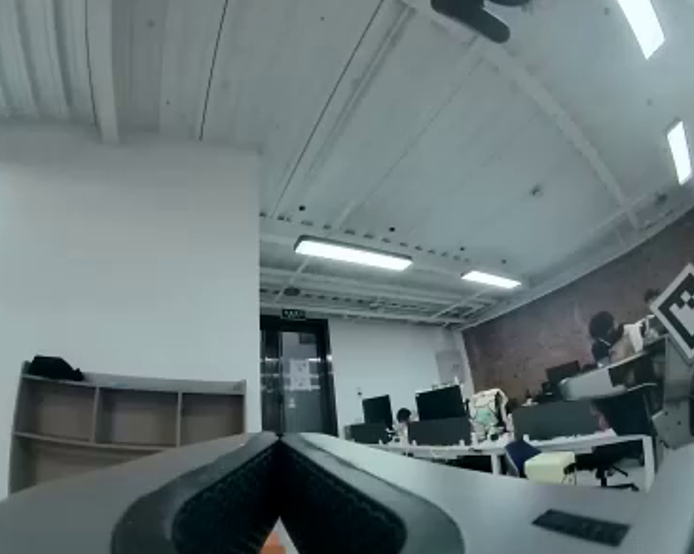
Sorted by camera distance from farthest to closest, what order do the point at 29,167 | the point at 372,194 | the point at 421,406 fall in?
1. the point at 421,406
2. the point at 372,194
3. the point at 29,167

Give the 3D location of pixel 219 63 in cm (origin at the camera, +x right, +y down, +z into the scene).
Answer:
(-64.2, -120.2, 124.0)

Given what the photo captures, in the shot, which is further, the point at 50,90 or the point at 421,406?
the point at 421,406

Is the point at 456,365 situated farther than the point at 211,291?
Yes

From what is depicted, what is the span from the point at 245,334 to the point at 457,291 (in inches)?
165.45

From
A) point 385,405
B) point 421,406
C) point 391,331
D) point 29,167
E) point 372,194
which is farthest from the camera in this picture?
point 391,331

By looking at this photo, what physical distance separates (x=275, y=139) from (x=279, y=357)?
3169 mm

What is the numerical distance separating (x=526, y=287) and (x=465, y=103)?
158.39 inches

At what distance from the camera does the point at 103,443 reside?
661mm

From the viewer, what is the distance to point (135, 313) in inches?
38.56

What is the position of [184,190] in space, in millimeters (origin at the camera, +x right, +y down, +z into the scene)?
(-894, -504, 1382)

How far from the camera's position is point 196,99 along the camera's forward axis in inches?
54.28

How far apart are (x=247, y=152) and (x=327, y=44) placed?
869mm

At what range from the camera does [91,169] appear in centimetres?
110.7

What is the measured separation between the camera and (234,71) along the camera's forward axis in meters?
1.305

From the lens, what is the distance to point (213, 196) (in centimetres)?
146.9

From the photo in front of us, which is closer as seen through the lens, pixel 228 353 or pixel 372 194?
pixel 228 353

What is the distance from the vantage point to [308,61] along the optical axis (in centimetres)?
136.9

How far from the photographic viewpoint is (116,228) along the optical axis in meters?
1.072

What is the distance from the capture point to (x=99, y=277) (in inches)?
37.03

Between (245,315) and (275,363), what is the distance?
2967mm

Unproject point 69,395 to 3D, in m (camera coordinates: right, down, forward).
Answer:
(-1.025, 0.462, 0.691)

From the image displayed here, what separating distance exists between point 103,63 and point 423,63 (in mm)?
1745
